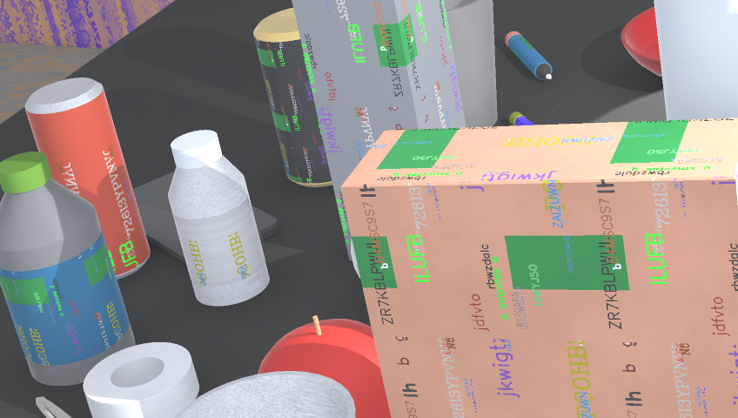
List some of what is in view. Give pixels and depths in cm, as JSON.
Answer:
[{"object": "bottle", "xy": [57, 274], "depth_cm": 84.3}]

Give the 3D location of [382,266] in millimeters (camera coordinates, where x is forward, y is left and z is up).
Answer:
(603, -6, -24)

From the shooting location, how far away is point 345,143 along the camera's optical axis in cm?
90.6

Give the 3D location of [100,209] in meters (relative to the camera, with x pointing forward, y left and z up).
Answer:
(0.966, 0.181, 0.000)

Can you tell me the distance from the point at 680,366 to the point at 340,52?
0.368 meters

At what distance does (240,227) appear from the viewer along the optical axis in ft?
2.992

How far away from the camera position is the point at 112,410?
2.657 ft

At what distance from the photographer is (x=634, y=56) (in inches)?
42.95

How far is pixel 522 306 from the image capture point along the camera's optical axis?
58.9 centimetres

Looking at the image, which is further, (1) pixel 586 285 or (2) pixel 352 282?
(2) pixel 352 282

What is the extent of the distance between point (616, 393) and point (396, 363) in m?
0.096

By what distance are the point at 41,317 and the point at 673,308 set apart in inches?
16.83

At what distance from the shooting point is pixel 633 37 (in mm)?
1139

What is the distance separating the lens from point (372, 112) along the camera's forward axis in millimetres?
887

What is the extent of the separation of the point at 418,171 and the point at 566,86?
58.6cm

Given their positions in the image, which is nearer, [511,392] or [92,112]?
[511,392]

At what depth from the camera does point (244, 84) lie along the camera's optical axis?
1.301m
